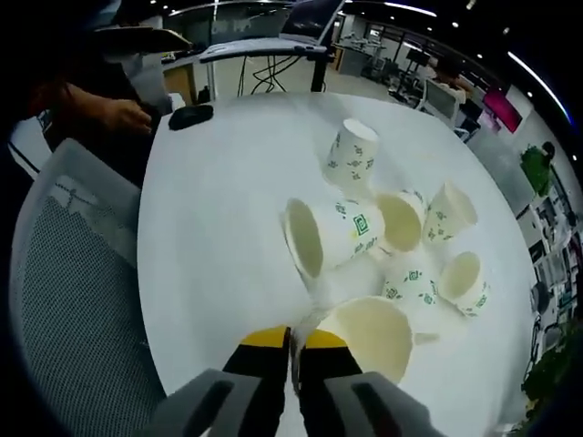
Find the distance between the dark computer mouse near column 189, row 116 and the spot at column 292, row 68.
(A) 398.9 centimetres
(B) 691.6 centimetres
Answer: A
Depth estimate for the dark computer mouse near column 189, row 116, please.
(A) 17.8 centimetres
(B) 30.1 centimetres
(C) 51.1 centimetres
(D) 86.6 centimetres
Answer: B
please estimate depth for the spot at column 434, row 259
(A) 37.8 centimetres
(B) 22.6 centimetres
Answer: B
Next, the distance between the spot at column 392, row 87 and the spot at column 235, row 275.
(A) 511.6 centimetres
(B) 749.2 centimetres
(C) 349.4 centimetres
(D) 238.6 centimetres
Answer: A
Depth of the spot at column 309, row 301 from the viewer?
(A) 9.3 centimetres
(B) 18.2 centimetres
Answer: B
